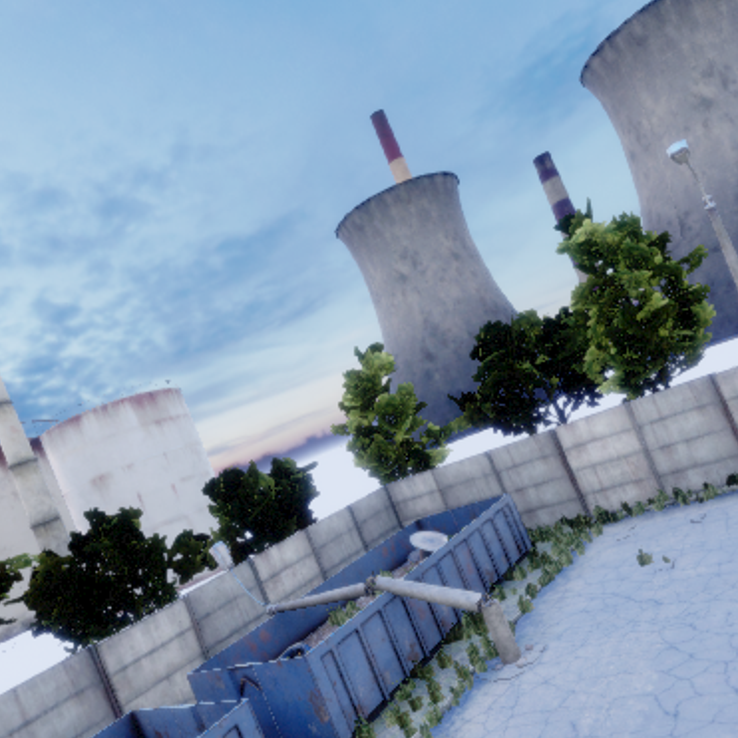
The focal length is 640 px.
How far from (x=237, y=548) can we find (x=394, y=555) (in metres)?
7.58

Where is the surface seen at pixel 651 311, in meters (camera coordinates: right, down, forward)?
(9.80, -1.87, 22.32)

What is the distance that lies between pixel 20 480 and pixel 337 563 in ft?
108

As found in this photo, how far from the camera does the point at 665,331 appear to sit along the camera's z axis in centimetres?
2196

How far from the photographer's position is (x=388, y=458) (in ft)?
99.5

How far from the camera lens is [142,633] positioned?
1772cm

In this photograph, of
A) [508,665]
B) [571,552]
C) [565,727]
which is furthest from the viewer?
[571,552]

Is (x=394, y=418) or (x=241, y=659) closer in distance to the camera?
(x=241, y=659)

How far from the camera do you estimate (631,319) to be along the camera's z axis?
72.8 ft

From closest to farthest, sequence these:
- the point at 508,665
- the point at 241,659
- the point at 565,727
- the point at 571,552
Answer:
the point at 565,727 < the point at 508,665 < the point at 241,659 < the point at 571,552

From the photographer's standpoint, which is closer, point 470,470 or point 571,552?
point 571,552

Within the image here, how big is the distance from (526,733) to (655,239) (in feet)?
61.4

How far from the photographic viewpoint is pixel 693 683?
10668mm

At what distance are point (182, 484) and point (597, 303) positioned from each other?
138ft

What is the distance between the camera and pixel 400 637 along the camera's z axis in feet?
51.3

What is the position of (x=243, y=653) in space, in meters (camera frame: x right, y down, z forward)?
(-3.46, 7.92, 16.94)

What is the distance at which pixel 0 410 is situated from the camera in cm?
4748

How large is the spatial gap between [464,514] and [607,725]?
1337 cm

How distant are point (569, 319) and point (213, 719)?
23.2 meters

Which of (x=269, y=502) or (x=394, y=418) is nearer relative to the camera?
(x=269, y=502)

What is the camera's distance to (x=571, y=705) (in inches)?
452

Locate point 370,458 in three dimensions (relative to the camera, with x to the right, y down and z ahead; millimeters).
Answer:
(84, 4394, 29854)

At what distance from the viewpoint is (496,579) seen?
1997 centimetres
